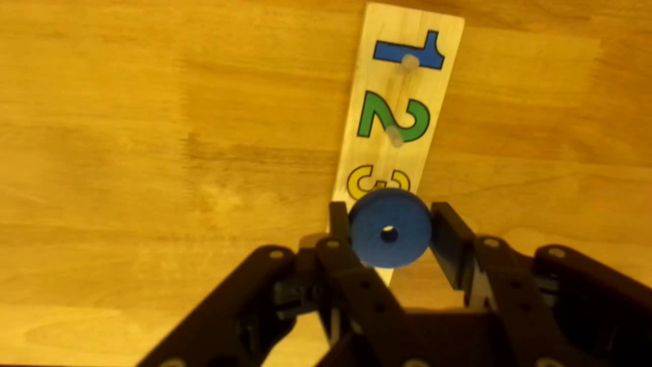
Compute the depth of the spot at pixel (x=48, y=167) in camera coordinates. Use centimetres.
Approximately 23.8 centimetres
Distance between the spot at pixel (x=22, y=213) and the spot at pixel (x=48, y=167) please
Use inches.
Approximately 1.7 inches
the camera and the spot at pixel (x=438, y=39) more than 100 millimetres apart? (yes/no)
Yes
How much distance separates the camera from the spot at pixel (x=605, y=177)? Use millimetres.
Approximately 250 millimetres
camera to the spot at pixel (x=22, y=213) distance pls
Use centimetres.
Approximately 25.2 centimetres
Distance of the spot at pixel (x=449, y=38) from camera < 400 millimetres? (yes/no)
Yes
